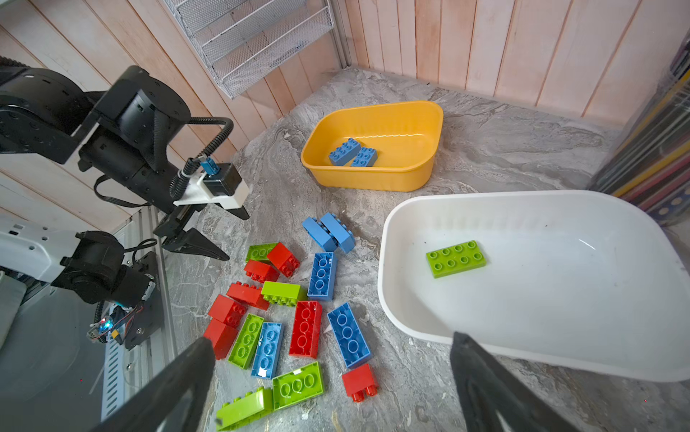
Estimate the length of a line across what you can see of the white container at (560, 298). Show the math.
True size ≈ 17.0 cm
Opposite edges: (527, 359), (555, 190)
Size in the image = √((555 − 527)² + (359 − 190)²) = 171 px
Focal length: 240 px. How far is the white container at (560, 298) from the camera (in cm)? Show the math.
Depth = focal length × true size / size in the image = 240 × 17.0 / 171 = 23.9 cm
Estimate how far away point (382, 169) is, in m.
0.370
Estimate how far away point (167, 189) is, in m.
0.314
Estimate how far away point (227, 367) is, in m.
0.347
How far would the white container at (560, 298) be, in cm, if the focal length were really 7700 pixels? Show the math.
Depth = focal length × true size / size in the image = 7700 × 17.0 / 171 = 765.5 cm
